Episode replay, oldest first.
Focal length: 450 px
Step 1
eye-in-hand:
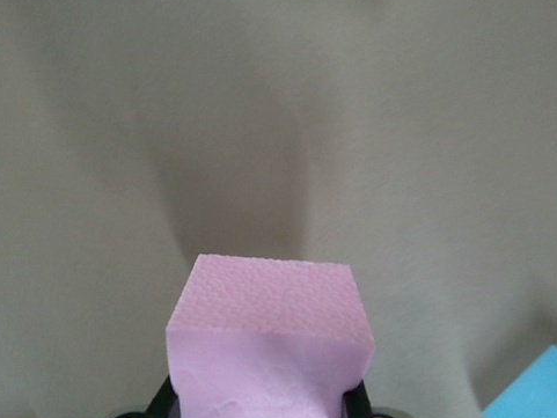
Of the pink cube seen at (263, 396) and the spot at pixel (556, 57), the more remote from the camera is the spot at pixel (556, 57).
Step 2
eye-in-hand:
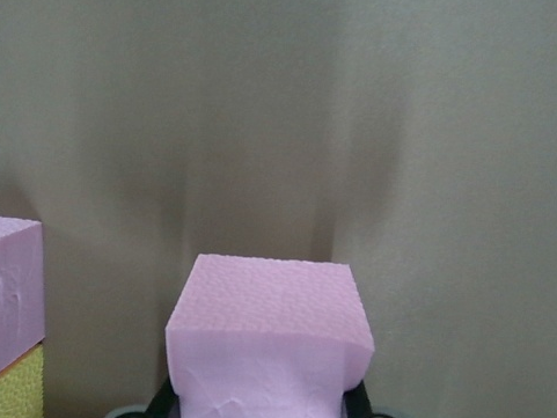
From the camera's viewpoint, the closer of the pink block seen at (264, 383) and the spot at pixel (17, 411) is the pink block seen at (264, 383).
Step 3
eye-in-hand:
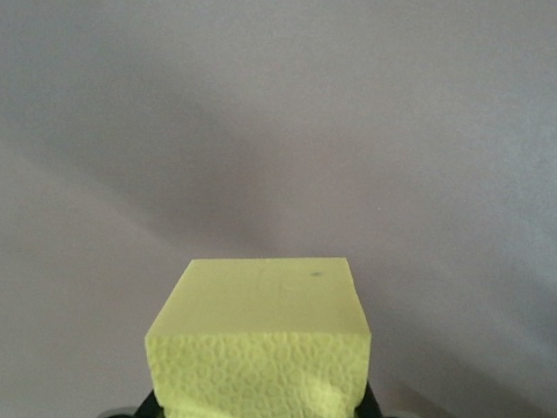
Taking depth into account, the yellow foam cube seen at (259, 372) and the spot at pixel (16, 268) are 26.4 cm apart.
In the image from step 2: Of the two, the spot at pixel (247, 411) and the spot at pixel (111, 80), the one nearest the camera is the spot at pixel (247, 411).
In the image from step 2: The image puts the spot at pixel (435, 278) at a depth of 20.9 cm.
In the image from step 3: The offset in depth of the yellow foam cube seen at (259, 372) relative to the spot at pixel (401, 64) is -11.7 cm.
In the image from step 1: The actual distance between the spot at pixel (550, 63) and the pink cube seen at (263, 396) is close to 20.5 cm.
